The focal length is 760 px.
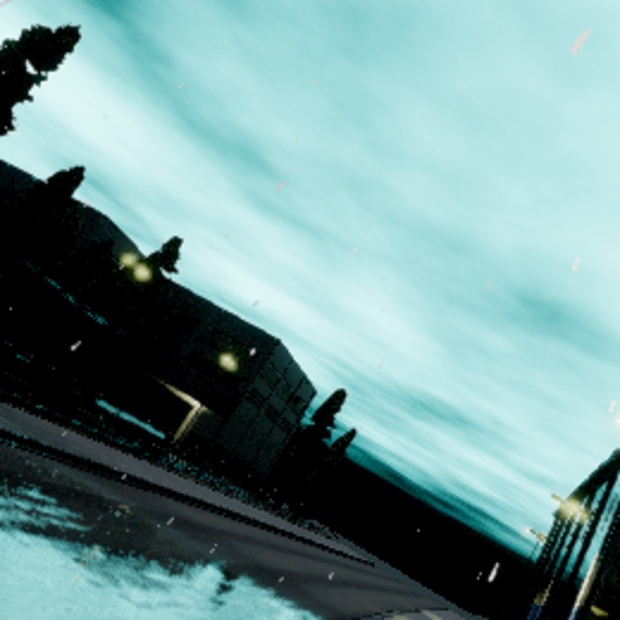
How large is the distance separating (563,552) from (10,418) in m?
54.3

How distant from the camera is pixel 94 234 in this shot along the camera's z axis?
3097 inches

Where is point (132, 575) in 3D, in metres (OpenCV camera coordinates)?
(-3.42, 5.34, 18.14)

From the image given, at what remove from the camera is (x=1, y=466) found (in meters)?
22.2

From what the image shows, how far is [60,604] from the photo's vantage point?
43.5 ft

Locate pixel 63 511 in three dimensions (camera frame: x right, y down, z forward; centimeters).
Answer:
(-558, 456, 2089)

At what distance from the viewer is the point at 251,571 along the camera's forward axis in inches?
1208

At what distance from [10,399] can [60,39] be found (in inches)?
759

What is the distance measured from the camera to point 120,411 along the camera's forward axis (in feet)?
149

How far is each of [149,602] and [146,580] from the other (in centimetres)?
188

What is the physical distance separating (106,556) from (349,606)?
897 inches

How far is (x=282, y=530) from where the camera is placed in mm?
63312

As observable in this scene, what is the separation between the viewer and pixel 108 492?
29.2m

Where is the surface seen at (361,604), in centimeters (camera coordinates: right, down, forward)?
(330, 1515, 4366)

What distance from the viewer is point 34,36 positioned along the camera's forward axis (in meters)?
43.1

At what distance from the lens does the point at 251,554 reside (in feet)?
120
